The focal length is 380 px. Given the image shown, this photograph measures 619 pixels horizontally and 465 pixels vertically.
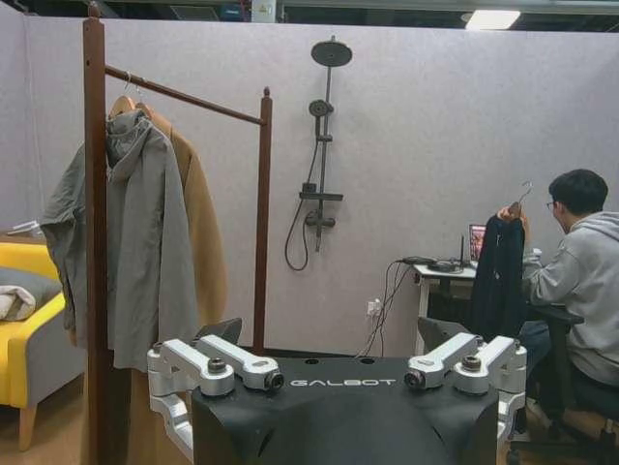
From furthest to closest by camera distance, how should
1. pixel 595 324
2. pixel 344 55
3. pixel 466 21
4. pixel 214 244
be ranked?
pixel 466 21 > pixel 344 55 > pixel 595 324 > pixel 214 244

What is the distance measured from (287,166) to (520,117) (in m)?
1.506

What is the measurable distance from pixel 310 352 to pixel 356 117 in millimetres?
1569

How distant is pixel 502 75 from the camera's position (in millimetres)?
2363

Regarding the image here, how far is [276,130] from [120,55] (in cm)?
116.5

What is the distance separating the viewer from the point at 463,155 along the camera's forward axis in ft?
7.965

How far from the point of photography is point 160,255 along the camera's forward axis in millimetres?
965

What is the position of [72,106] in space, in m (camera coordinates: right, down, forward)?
(-1.638, -0.911, 2.577)

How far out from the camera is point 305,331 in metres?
2.619

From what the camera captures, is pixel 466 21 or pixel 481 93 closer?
pixel 481 93

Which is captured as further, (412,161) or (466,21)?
(466,21)

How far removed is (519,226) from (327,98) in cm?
142.4

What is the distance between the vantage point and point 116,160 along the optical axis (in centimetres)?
102.0

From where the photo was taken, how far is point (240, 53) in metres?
2.463

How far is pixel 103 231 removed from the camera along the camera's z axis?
3.376ft

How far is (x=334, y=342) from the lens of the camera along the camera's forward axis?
261.2 cm

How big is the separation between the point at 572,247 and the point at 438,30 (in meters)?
1.630

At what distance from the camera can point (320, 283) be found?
2577 mm

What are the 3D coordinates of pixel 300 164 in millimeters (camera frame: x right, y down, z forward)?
(-75, -493, 2507)

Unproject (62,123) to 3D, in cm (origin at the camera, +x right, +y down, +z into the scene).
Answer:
(-171.5, -79.7, 259.4)

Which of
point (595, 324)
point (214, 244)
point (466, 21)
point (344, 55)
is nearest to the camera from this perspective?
point (214, 244)

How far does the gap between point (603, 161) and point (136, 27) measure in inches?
122.91

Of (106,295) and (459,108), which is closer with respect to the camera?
(106,295)
